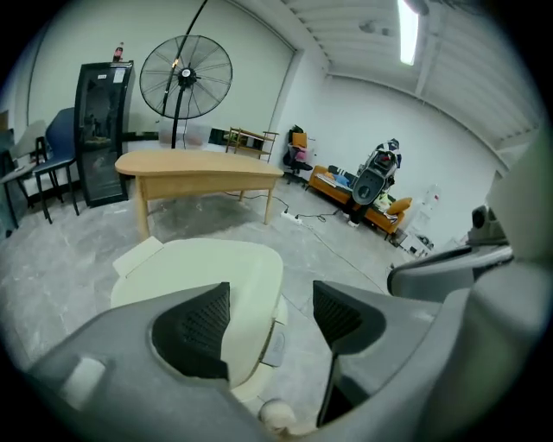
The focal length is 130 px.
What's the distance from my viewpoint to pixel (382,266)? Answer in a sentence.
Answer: The picture puts pixel (382,266) at a depth of 1.12 metres.
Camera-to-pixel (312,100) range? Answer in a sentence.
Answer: Relative to the camera, pixel (312,100) sits at a depth of 2.16 metres.
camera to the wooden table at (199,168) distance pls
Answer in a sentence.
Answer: The wooden table at (199,168) has a depth from the camera of 0.47 metres.
